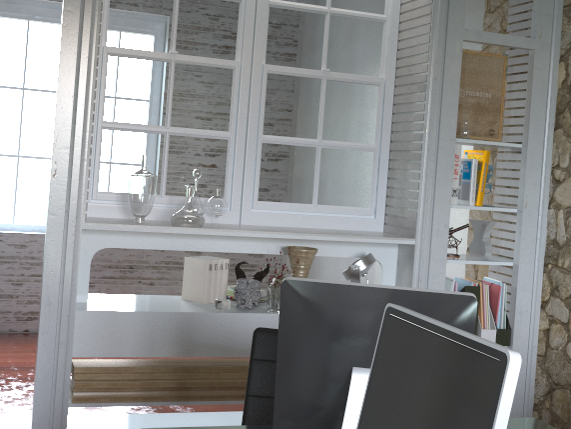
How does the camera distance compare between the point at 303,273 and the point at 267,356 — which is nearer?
the point at 267,356

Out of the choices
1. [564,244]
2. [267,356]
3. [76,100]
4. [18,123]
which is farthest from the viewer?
[18,123]

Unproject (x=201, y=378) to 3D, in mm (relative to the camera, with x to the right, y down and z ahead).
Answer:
(-354, 684, 3754)

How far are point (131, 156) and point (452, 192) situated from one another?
59.3 inches

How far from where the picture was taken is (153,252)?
7454mm

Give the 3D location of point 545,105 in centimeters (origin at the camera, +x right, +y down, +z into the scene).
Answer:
(124, -52, 419)

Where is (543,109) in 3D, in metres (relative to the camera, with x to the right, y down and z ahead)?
(1.23, -0.50, 4.19)

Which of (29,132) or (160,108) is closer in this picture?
(160,108)

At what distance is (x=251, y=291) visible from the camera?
154 inches

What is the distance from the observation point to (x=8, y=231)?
7.14 meters

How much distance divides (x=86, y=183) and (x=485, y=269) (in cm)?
226

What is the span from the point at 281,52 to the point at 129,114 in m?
0.77

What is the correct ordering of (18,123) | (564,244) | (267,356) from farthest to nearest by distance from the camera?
(18,123)
(564,244)
(267,356)

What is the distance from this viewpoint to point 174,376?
3715mm

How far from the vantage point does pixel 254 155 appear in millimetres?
4093

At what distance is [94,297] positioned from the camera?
3907mm

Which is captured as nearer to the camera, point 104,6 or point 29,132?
point 104,6

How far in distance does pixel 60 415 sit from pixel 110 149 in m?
1.14

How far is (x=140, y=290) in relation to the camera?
7.45 metres

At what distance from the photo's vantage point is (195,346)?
373 centimetres

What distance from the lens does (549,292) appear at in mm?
4194

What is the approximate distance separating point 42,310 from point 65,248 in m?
0.26

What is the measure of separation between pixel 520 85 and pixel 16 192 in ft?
14.4
